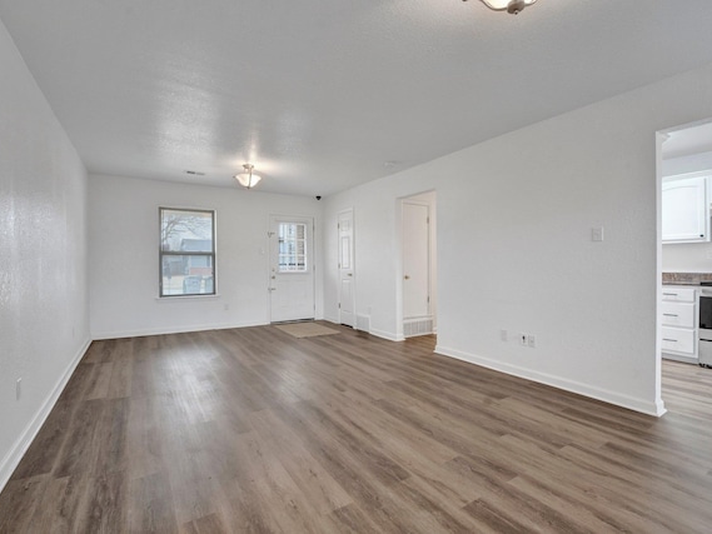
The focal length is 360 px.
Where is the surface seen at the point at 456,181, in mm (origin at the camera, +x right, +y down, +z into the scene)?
(1235, -1053, 4446)

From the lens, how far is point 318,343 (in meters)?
5.34

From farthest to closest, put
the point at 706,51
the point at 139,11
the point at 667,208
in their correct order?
the point at 667,208, the point at 706,51, the point at 139,11

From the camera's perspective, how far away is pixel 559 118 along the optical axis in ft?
11.0

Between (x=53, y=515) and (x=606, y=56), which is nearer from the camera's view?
(x=53, y=515)

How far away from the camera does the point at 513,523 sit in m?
1.65

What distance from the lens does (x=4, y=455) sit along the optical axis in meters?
1.97

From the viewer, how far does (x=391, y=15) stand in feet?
6.52

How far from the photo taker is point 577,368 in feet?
10.7

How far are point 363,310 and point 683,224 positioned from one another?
14.9ft

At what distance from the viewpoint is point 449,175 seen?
4.54 meters

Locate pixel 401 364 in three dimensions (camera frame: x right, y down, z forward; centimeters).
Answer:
(53, 115, 421)

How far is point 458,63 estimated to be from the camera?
8.14 feet

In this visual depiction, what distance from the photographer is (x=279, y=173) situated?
5.43 meters

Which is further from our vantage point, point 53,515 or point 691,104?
point 691,104

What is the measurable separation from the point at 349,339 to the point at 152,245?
363 cm

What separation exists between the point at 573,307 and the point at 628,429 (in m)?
1.07

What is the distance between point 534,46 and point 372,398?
2.88 m

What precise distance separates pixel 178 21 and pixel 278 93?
37.2 inches

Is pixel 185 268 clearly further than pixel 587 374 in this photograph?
Yes

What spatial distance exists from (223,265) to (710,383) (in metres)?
6.66

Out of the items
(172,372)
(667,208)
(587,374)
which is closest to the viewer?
(587,374)

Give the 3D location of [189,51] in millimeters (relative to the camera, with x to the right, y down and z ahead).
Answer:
(-1077, -1391, 2300)
